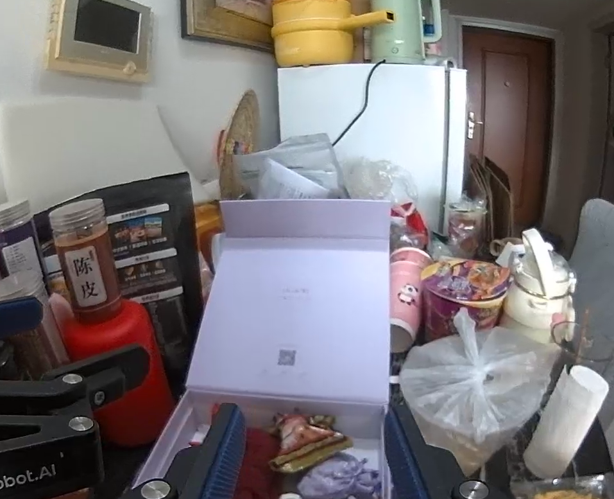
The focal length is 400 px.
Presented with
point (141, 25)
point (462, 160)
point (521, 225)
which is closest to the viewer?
point (141, 25)

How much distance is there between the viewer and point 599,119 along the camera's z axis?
228.8 centimetres

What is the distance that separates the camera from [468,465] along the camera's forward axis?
306 millimetres

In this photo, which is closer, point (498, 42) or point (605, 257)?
point (605, 257)

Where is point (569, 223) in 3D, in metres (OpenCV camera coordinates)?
(2.277, -0.313, 2.914)

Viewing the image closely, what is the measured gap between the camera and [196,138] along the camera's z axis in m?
0.837

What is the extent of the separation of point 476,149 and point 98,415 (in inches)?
153.21

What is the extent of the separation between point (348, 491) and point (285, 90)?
0.997 meters

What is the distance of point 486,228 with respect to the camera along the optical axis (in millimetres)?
836

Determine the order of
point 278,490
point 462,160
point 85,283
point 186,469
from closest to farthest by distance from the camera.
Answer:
point 186,469, point 278,490, point 85,283, point 462,160

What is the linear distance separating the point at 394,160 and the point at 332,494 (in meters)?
0.874

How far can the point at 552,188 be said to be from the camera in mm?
3216

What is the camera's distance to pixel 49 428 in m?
0.081

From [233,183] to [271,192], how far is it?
0.118 meters

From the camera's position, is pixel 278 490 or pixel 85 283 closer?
pixel 278 490

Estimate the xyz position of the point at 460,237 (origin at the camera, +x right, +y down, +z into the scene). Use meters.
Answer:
(0.329, -0.033, 0.806)

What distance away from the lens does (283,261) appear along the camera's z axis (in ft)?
1.657

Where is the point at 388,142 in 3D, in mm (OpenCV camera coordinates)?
(211, -285, 1004)

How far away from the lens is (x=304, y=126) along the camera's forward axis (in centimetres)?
105.9

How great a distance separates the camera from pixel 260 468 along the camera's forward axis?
0.309m

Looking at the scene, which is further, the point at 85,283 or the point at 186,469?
the point at 85,283

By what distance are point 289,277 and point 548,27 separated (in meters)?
3.788

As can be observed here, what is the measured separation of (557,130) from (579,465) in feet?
11.929
